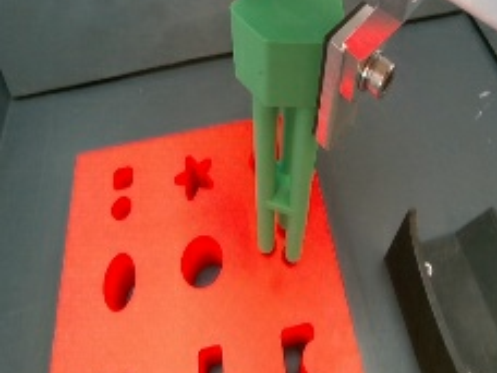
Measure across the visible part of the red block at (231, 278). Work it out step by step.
Real span: about 23.3 cm
Endpoints: (62, 278), (341, 278)
Span in the image = 341 - 62 = 279 px
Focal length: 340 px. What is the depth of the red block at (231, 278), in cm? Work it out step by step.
Distance from the camera = focal length * real span / span in the image = 340 * 23.3 / 279 = 28.4 cm
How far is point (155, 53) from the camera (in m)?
0.448
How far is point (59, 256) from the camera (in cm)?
34.5
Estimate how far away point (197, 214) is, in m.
0.309
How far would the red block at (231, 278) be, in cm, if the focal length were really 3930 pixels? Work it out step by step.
Distance from the camera = focal length * real span / span in the image = 3930 * 23.3 / 279 = 328.2 cm
